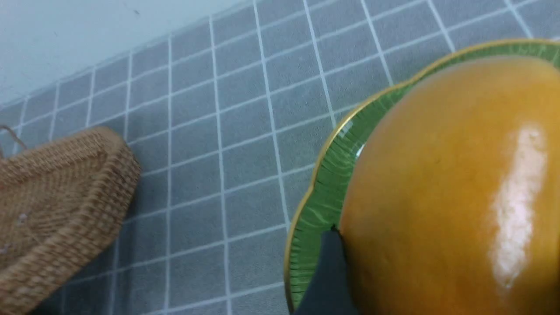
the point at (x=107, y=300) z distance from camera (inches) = 12.8
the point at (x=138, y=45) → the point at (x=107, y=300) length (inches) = 11.7
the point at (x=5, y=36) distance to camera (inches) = 18.1
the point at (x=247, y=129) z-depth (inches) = 14.0
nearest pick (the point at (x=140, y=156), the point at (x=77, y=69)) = point at (x=140, y=156)
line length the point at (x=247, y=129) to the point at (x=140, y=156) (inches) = 4.6
